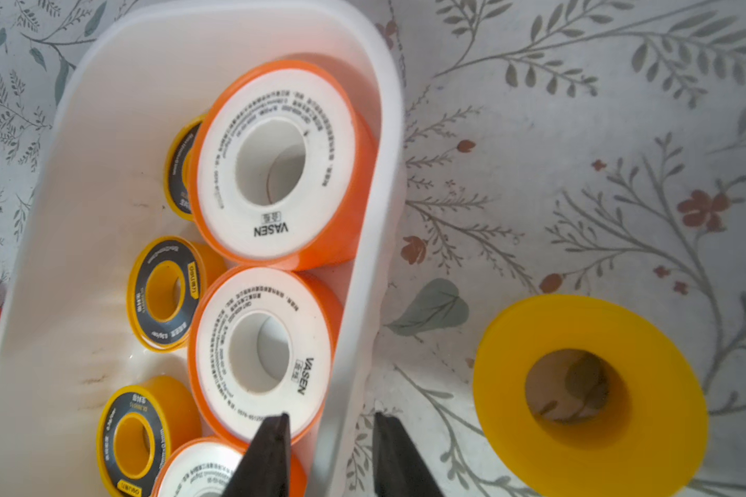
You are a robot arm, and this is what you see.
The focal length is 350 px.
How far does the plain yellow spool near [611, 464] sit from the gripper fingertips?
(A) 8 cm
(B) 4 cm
A
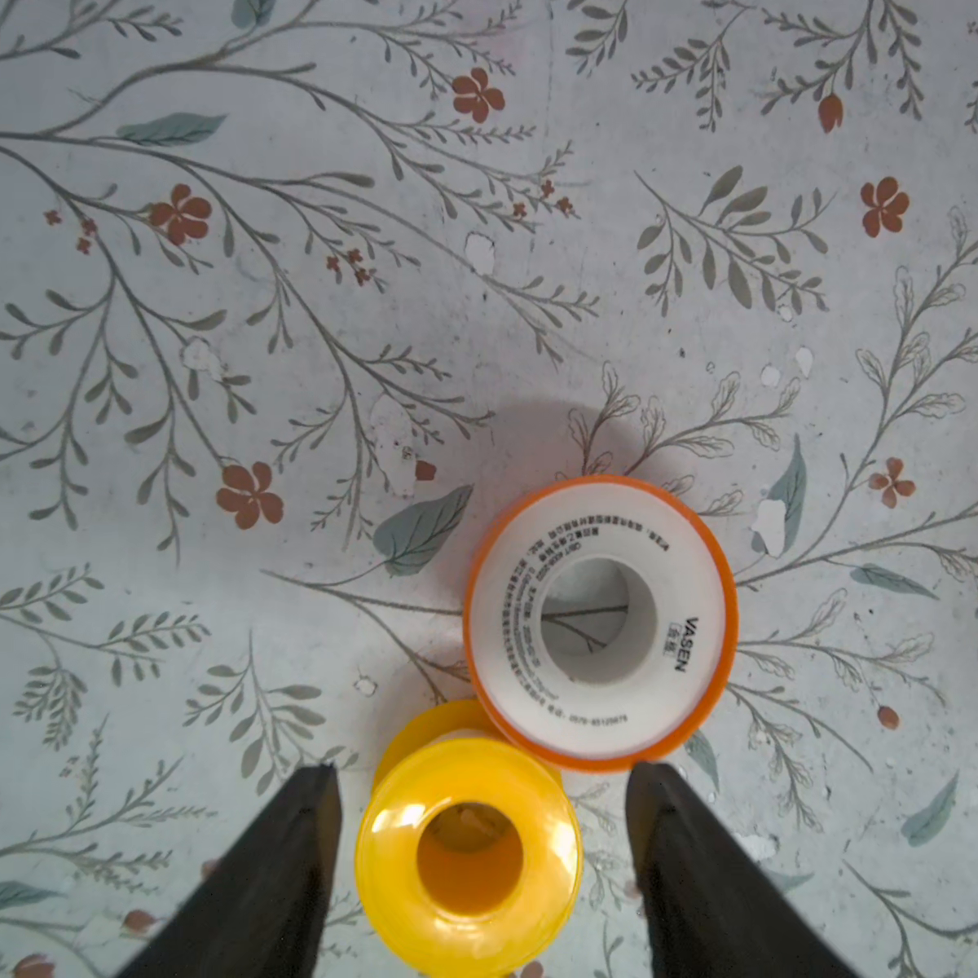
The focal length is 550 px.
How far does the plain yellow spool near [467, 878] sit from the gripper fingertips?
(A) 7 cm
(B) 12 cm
A
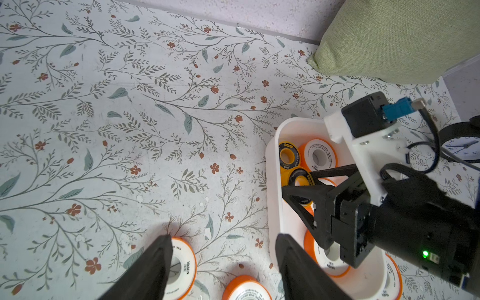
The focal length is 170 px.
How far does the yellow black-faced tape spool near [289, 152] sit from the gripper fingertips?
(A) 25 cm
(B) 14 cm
A
